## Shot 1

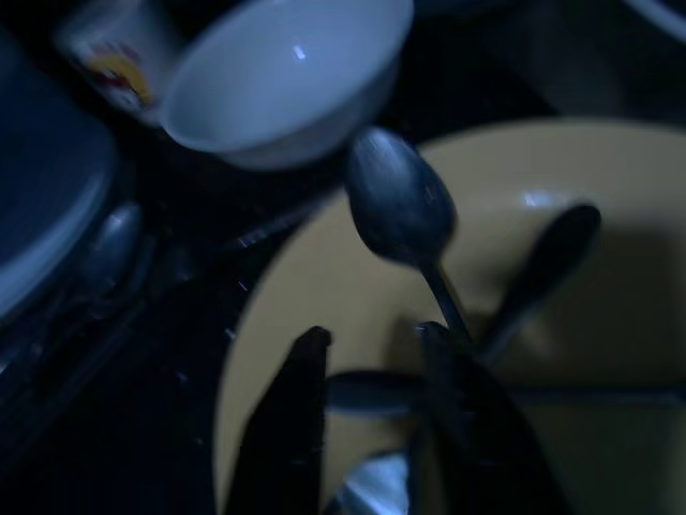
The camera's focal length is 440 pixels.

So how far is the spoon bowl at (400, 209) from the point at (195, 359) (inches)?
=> 5
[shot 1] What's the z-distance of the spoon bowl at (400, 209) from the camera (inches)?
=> 6
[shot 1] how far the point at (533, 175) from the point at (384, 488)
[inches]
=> 5
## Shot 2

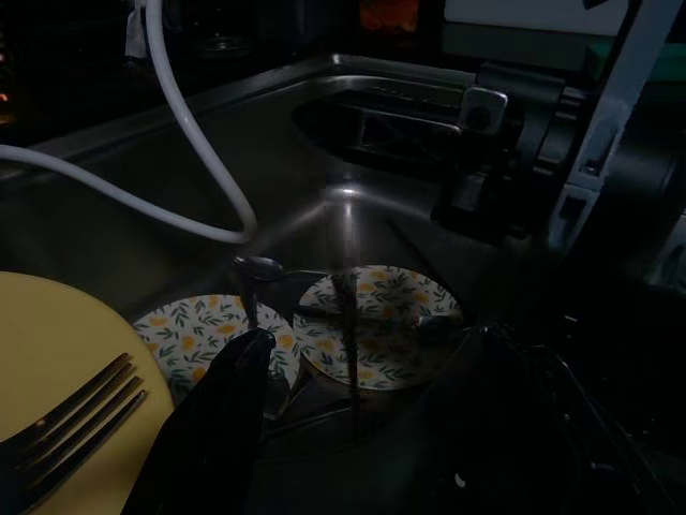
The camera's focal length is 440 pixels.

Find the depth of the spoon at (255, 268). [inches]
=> 21
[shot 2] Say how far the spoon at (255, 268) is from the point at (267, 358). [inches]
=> 17
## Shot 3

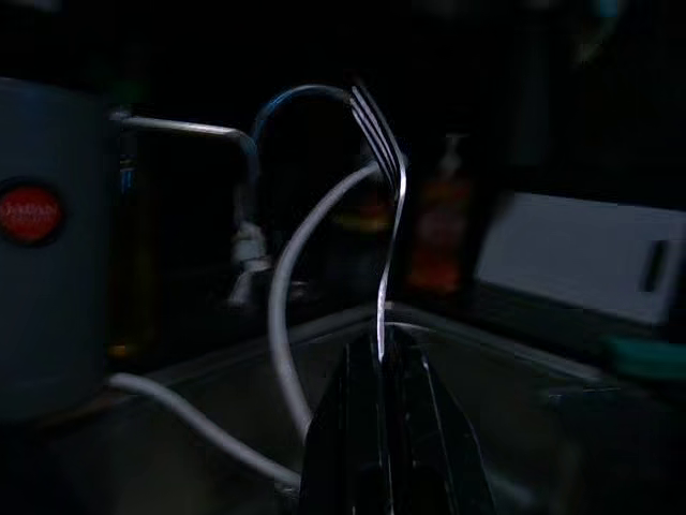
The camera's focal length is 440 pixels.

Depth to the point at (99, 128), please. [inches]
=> 13
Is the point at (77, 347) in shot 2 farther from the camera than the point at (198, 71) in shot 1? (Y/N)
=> N
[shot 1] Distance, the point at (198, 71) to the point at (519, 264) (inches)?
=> 9
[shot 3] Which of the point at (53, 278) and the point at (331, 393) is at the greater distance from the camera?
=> point at (53, 278)
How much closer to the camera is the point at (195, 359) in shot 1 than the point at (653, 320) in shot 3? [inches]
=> 20
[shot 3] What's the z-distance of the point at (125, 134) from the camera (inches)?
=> 16
